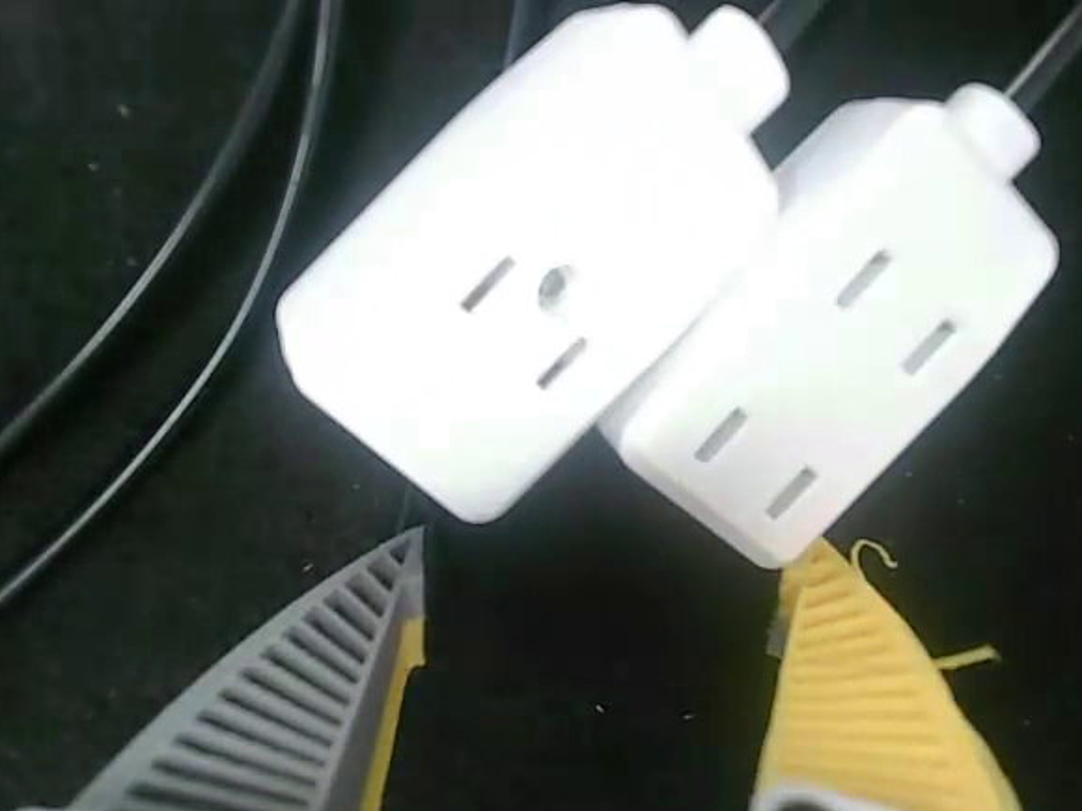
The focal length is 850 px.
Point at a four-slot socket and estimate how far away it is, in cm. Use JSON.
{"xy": [836, 334], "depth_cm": 9.2}
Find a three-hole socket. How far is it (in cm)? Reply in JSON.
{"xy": [530, 334], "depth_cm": 8.8}
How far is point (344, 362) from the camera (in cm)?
8.7
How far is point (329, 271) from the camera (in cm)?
8.7
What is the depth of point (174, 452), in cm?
11.4
